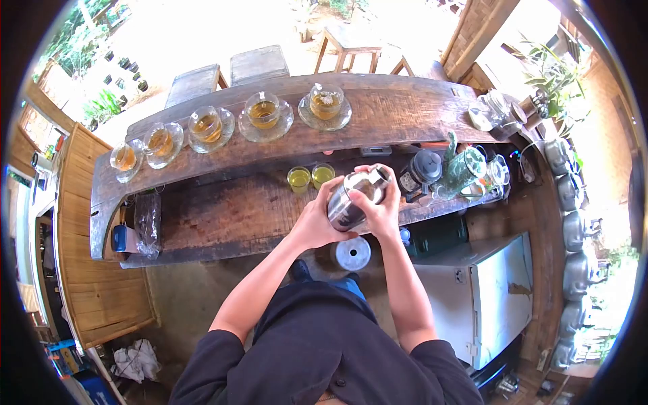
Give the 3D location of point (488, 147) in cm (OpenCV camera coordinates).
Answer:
(70.8, -23.4, 69.7)

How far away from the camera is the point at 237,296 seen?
330 mm

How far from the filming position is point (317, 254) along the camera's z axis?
1409 millimetres

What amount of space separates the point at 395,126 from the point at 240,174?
1.611 ft

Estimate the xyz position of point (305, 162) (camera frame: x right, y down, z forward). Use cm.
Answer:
(-7.1, -12.0, 65.4)

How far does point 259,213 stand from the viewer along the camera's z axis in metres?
0.584

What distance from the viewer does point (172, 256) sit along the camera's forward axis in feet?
1.629

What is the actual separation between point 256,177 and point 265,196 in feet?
0.231

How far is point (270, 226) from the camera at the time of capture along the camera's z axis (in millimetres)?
580

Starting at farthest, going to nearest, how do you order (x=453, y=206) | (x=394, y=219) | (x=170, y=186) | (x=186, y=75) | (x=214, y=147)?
(x=186, y=75) → (x=453, y=206) → (x=170, y=186) → (x=214, y=147) → (x=394, y=219)

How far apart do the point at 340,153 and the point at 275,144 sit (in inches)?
9.50

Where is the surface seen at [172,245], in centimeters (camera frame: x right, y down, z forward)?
(-49.1, 14.4, 51.5)

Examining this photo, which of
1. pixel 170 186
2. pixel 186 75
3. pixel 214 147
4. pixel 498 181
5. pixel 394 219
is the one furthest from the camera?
pixel 186 75

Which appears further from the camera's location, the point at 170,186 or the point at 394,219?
the point at 170,186

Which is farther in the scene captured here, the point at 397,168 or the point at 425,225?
the point at 425,225

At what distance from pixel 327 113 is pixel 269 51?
32.39 inches

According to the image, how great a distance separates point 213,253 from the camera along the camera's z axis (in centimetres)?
53.4

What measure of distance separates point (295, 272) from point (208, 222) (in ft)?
2.860

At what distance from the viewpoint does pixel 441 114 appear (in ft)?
1.932

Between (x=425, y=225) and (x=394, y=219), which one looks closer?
(x=394, y=219)

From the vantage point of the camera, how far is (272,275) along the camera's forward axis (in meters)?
0.361

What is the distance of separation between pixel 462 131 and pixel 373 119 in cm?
34.3

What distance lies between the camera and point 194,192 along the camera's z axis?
1.896 ft
